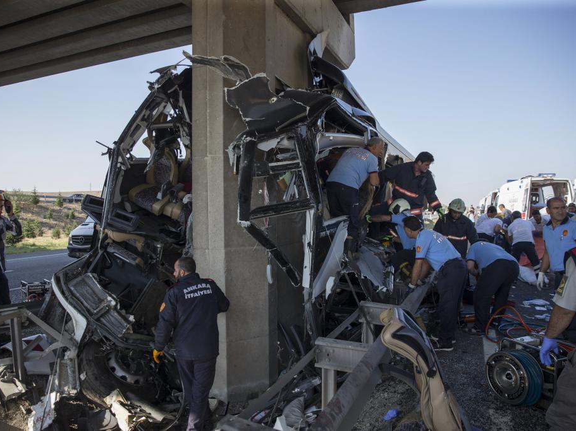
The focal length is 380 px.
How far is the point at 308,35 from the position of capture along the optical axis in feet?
16.5

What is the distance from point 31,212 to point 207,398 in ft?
118

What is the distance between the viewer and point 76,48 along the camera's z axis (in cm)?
653

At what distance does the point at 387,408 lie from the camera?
3.40 metres

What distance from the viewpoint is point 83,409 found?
12.4 feet

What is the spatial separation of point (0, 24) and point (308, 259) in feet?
20.4

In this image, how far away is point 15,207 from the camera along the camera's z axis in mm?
29151

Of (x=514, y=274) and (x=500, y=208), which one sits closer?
(x=514, y=274)

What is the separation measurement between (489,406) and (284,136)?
2981 millimetres

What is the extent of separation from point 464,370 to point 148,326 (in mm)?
3454

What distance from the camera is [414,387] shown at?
2424 millimetres

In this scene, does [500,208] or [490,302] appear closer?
[490,302]

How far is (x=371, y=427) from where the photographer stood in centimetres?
315

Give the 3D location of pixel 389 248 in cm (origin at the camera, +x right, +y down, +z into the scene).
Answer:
(160, 52, 609)

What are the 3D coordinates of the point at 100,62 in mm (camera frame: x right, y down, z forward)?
(-3564, -2902, 7096)

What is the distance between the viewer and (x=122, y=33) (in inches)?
229

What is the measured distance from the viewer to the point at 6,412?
3856mm

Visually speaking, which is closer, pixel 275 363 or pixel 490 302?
pixel 275 363

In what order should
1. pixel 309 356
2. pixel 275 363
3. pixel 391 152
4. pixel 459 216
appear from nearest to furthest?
1. pixel 309 356
2. pixel 275 363
3. pixel 459 216
4. pixel 391 152

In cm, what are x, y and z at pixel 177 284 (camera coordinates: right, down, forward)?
(-98, 61, 332)

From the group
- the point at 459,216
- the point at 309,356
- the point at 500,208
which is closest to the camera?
the point at 309,356

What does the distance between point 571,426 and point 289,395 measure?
218cm

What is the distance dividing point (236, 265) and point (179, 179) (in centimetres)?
203
